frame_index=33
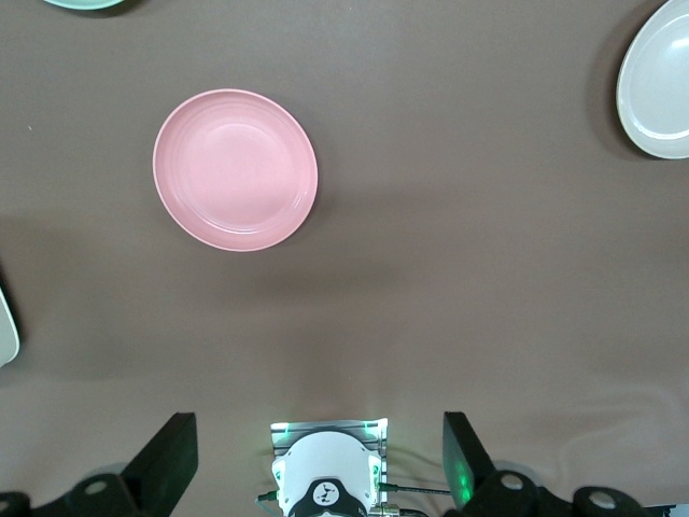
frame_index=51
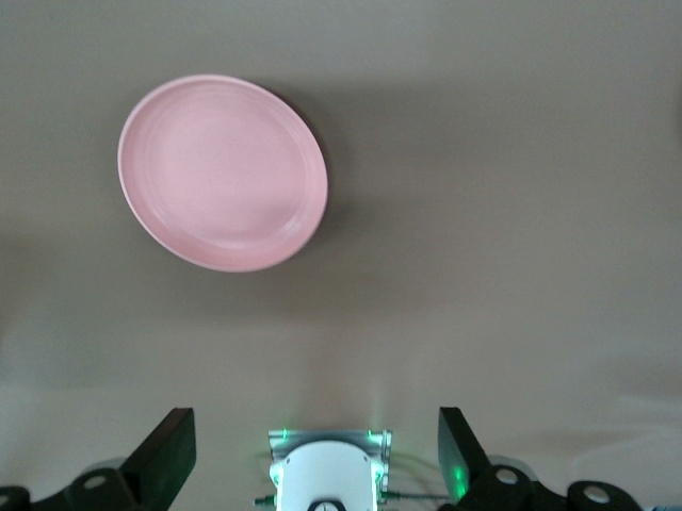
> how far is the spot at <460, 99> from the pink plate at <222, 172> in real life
24.4 cm
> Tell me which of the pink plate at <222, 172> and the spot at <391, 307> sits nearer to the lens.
the pink plate at <222, 172>
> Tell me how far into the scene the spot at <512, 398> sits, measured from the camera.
61.9 cm
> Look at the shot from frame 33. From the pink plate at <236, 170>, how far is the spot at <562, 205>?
44.3 cm
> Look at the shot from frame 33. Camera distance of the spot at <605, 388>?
70.3 cm
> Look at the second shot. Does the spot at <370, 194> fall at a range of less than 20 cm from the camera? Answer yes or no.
no
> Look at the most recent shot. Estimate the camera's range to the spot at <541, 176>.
43.4 cm
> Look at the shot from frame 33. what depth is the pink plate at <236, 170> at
52.8 cm
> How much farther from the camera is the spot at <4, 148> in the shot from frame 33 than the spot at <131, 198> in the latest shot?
9.8 cm
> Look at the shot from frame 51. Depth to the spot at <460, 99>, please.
39.1 cm
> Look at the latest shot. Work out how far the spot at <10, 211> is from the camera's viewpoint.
43.2 cm
